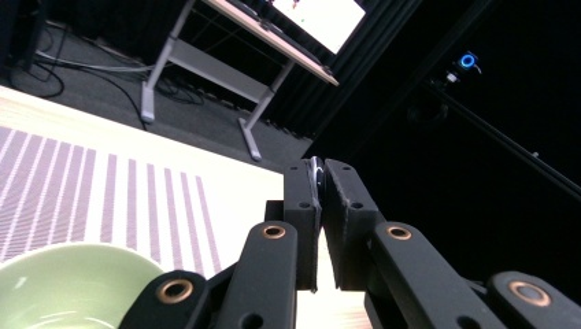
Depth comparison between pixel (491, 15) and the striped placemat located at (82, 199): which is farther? That would be pixel (491, 15).
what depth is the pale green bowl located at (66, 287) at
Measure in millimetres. 193 mm from the camera.
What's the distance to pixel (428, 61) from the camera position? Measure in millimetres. That's 1583 mm.
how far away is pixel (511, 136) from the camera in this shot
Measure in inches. Pixel (511, 136) sits about 51.4 in away.
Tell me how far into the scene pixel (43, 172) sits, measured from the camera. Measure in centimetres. 29.2 cm or so.
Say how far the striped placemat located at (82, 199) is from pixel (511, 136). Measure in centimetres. roughly 156.6 cm
